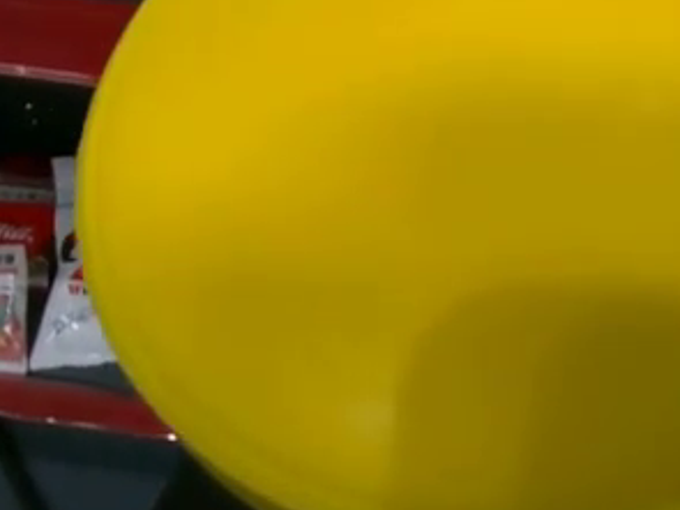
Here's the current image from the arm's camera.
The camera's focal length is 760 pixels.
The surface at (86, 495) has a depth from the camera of 41 inches.
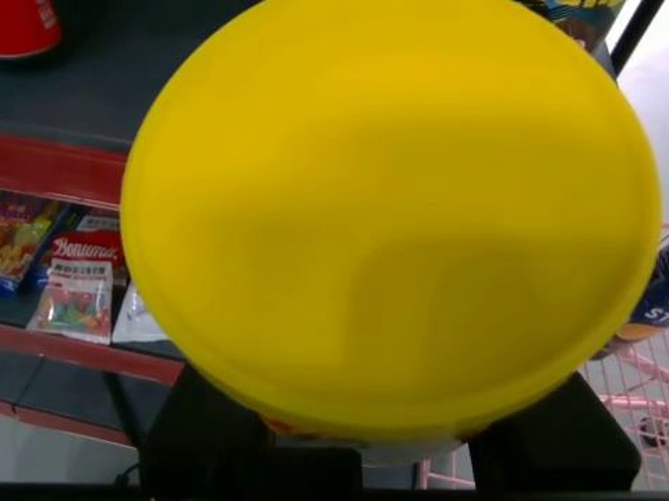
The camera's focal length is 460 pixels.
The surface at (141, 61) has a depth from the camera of 14 inches.
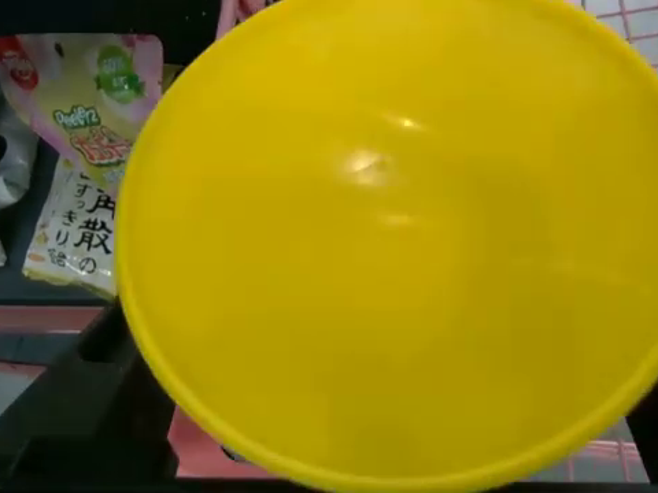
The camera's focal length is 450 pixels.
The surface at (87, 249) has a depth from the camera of 18 inches.
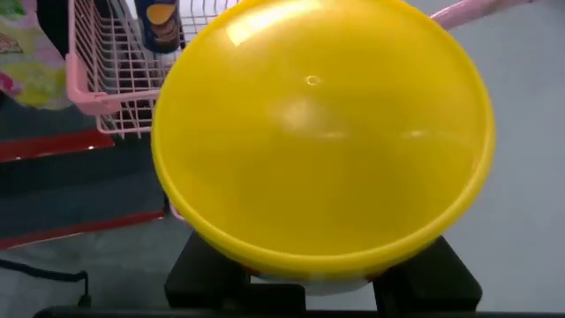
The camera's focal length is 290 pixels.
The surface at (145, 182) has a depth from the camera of 36 inches.
